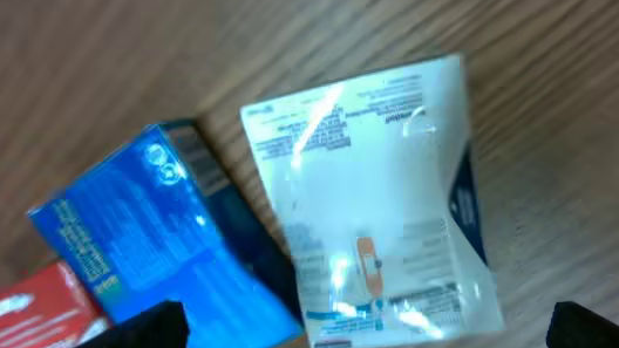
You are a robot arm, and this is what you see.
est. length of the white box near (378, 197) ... 10.7 centimetres
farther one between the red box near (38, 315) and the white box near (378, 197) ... The red box
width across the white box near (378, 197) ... 7.4 centimetres
